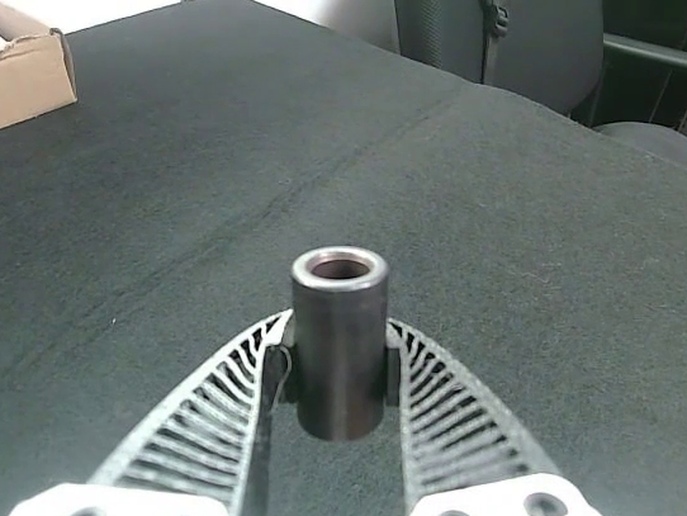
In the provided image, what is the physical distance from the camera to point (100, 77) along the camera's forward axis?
510mm

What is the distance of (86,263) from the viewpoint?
34.1 centimetres

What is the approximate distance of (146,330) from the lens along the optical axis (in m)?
0.31

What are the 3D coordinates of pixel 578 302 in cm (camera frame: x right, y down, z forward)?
(13.4, 2.5, 32.9)

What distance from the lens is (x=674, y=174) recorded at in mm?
434

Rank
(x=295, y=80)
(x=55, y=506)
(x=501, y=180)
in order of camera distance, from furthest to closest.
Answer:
(x=295, y=80) > (x=501, y=180) > (x=55, y=506)

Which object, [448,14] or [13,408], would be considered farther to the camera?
[448,14]

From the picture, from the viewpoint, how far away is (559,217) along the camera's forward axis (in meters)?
0.39

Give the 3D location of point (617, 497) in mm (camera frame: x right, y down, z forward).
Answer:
(116, 102, 248)

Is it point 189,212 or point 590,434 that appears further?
point 189,212

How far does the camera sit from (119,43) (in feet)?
1.84

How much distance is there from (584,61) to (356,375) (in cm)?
99.1

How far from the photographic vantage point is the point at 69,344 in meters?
0.30

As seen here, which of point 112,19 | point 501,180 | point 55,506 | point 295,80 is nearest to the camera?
point 55,506

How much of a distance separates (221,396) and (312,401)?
2.7 cm

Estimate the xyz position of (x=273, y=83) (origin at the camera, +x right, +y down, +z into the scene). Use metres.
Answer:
(-0.063, -0.158, 0.514)

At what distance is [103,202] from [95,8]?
0.36m

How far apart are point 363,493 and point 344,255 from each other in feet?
0.52

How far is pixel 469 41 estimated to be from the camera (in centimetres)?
73.4

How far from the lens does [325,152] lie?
434 mm

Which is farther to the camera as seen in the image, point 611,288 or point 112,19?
point 112,19

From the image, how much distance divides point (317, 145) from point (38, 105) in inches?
8.68

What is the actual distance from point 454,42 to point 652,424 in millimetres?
556
